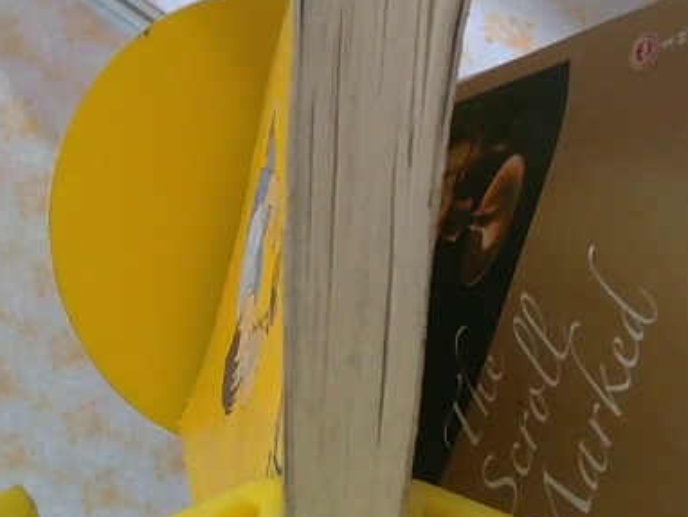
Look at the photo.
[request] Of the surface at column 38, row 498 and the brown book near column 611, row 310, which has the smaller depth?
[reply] The brown book near column 611, row 310 is in front.
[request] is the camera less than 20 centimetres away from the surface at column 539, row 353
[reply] yes
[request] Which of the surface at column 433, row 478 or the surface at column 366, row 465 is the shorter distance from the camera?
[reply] The surface at column 366, row 465 sits closer.
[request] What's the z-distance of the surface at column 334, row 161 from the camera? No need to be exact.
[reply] Roughly 6 centimetres.
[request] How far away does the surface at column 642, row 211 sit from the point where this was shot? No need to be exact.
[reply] It's 14 centimetres away.
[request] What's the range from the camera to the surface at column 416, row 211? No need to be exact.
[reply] I'd say 6 centimetres.
